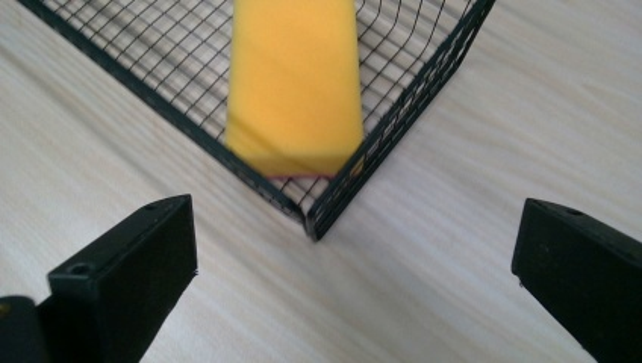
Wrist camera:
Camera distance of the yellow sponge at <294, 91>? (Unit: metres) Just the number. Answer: 0.167
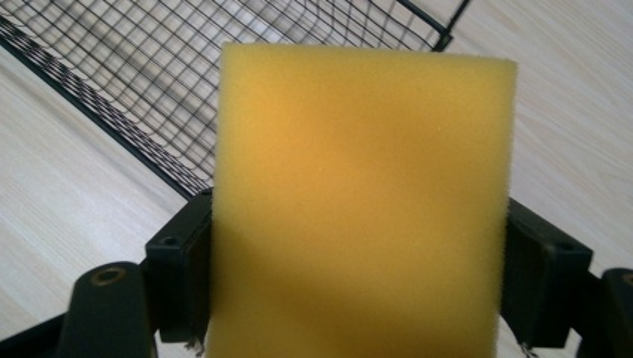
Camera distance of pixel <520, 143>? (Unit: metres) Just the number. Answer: 0.237
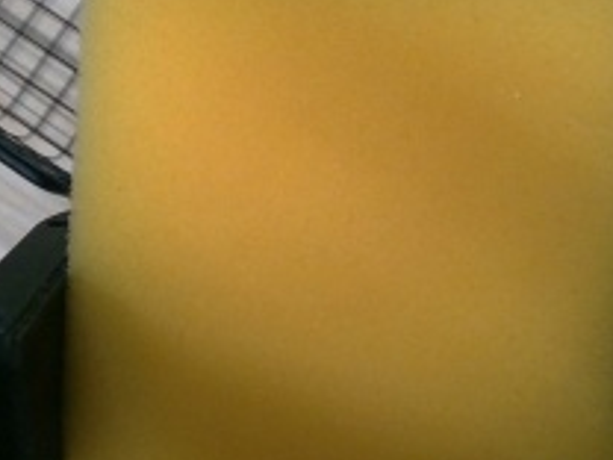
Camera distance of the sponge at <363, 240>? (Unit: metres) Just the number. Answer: 0.068
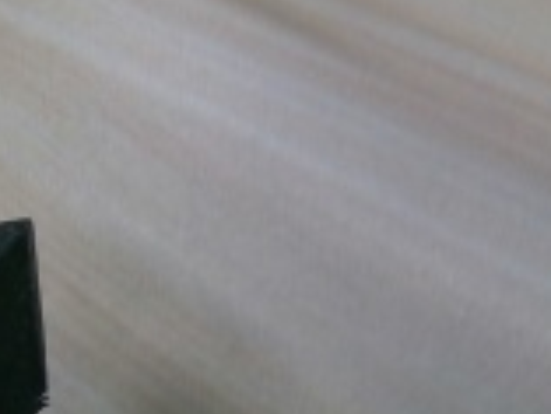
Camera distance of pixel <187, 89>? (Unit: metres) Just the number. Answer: 0.135
